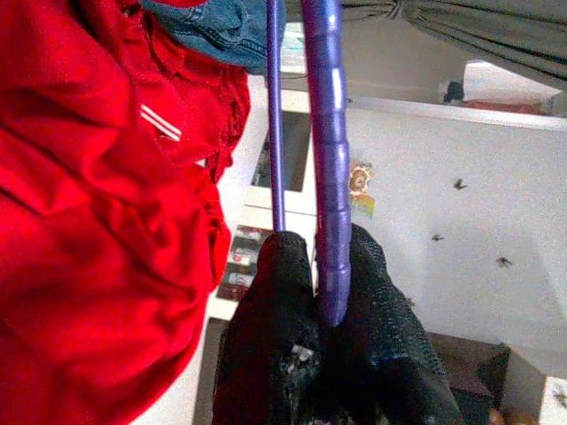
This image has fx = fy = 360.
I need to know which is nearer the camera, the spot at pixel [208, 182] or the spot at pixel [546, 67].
I'd say the spot at pixel [208, 182].
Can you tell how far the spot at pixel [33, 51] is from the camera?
4.4 inches or so.
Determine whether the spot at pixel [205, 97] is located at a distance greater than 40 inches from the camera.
No
